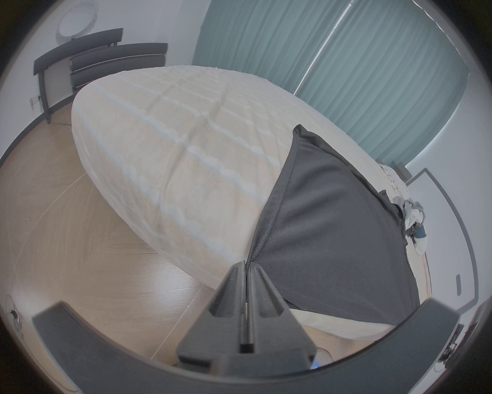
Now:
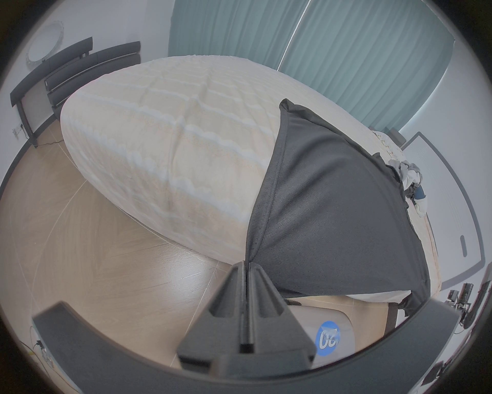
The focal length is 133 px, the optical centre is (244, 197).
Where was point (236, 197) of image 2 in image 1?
[228, 238]
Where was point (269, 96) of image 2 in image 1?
[282, 122]
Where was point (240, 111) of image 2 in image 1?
[250, 136]
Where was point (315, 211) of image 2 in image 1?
[312, 262]
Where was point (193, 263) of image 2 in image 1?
[179, 278]
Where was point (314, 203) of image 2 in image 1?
[312, 252]
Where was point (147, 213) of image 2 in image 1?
[138, 226]
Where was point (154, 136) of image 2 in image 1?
[153, 153]
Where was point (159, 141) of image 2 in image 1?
[157, 159]
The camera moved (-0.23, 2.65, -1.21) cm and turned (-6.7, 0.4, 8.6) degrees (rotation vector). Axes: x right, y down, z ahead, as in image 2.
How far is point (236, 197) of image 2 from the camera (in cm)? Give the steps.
Same point in image 1: (228, 238)
Lens distortion: small
Without the rotation = (228, 238) rotated by (6.7, -0.4, -8.6) degrees = (233, 223)
Shift in y = 223 - 197 = 26 px
Pixels from centre = 223 - 197 = 26 px
Depth = (focal length * move down - pixels from centre * move ahead) / shift = (133 * 2.65 - 26 * (-1.21)) / 26 = (352.45 - (-31.46)) / 26 = 383.91 / 26 = 14.8 cm
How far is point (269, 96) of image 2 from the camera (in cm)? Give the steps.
Same point in image 1: (282, 122)
Lens distortion: too large to triangulate
Estimated depth ≈ 32.0 cm
